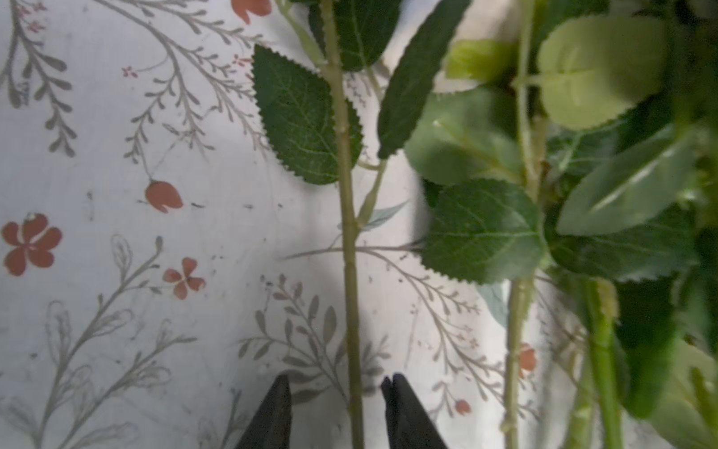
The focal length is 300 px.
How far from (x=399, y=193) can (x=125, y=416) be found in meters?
0.11

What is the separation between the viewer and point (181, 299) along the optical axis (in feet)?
0.31

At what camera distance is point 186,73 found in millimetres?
100

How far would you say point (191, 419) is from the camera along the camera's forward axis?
0.300 ft

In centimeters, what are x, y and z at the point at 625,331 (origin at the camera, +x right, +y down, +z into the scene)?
(8.8, 3.3, 10.7)

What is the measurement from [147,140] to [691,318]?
0.17 meters

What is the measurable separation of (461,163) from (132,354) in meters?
0.12

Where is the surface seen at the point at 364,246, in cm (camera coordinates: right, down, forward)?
(0.1, 0.8, 11.1)

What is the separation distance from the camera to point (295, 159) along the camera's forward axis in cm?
10.5

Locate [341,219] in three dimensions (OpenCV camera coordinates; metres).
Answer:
(-0.007, -0.002, 0.110)

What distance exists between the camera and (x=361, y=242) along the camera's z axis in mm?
111

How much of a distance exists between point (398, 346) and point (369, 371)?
13mm

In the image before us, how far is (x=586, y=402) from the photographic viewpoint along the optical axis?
0.363 feet

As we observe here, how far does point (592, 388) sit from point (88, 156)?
0.19 m

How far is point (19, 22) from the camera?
88 millimetres

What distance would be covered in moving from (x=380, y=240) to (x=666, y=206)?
0.08 m

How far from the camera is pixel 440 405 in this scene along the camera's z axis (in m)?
0.11

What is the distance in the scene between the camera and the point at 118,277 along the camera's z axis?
9.0 centimetres
